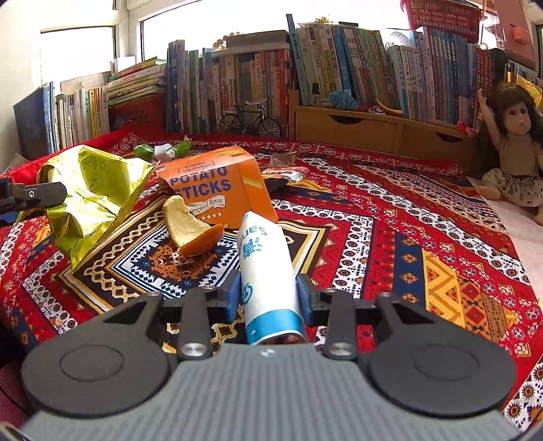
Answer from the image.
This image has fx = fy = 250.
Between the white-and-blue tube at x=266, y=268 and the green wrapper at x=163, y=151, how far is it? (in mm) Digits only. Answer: 369
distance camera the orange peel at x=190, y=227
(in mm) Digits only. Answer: 230
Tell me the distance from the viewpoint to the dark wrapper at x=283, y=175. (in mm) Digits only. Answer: 313
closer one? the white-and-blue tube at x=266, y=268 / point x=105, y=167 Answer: white-and-blue tube at x=266, y=268
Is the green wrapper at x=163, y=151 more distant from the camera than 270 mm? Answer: yes
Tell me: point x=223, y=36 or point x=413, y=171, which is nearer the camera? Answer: point x=413, y=171
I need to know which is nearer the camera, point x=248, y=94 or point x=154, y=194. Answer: point x=154, y=194
